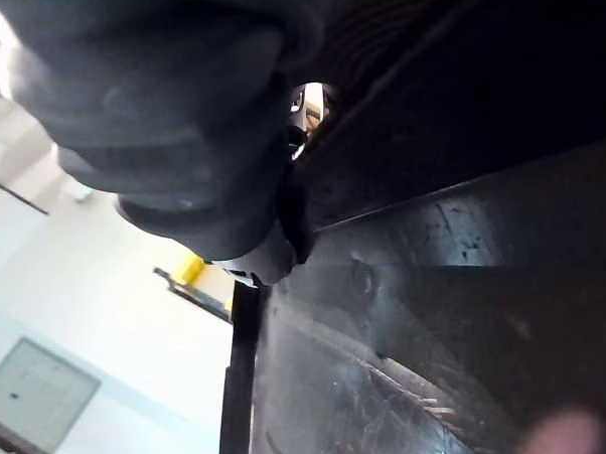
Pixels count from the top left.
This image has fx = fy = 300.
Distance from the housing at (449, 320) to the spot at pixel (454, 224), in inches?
About 0.9 in, straight-line.

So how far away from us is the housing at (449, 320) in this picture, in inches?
Close to 3.0 in.

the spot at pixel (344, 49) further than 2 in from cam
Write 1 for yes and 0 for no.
1

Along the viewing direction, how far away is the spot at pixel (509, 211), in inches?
Depth: 2.5 in.

